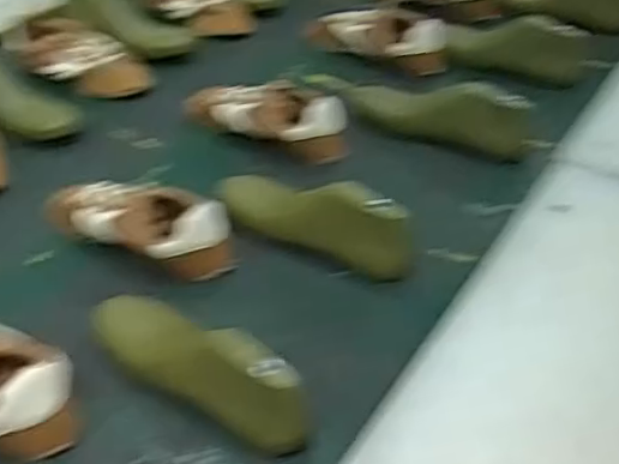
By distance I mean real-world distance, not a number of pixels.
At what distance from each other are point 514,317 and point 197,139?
485 mm

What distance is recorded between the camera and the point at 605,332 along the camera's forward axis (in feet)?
2.24

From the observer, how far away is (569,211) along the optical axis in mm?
796

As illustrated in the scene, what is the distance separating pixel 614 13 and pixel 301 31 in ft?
1.63

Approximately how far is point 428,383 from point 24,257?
1.518 feet

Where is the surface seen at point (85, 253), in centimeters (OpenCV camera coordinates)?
(-23.8, 2.3, 82.8)

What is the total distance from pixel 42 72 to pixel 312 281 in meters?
0.53

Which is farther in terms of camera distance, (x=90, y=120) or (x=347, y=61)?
(x=347, y=61)

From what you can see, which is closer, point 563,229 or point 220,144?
point 563,229

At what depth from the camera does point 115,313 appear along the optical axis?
0.70 meters

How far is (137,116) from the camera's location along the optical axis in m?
1.04

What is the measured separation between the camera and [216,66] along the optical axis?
1198 millimetres

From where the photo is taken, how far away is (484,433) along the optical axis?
1.950ft

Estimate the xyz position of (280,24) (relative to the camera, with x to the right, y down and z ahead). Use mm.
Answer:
(-48, -340, 1294)

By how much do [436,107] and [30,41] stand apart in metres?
0.58

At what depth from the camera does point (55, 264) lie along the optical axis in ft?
2.71

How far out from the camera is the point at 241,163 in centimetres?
98.8

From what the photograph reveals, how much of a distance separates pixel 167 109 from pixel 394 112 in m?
0.31

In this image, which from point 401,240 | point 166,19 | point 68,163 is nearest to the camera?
point 401,240

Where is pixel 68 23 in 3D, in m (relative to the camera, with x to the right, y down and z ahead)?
(-0.348, -0.301, 1.137)

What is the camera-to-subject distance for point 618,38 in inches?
46.26

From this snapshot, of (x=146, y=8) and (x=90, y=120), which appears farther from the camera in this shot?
(x=146, y=8)

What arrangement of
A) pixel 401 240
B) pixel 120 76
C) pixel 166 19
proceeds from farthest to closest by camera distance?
pixel 166 19 > pixel 120 76 > pixel 401 240
